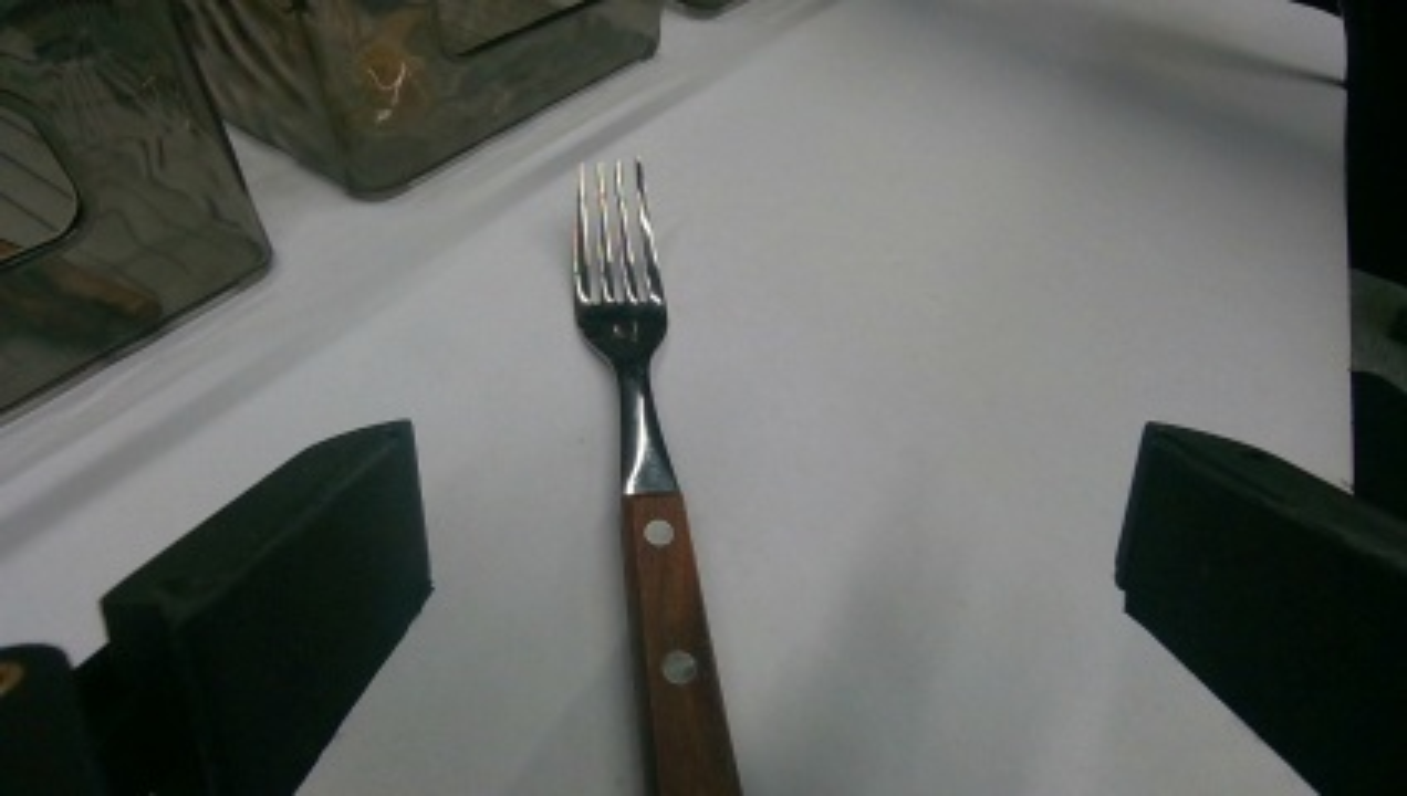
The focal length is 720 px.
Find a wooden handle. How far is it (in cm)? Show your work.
Location: (691, 764)
Opposite edges: (639, 654), (708, 641)
Size in the image = √((708 − 639)² + (654 − 641)²) = 70 px
Physical size ≈ 1.2 cm
Depth = focal length × physical size ÷ size in the image = 720 × 1.2 ÷ 70 = 12.3 cm
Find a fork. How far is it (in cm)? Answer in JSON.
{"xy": [622, 310], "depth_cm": 19.1}
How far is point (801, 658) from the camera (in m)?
0.138
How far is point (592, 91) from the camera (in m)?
0.270
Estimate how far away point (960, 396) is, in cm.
18.9
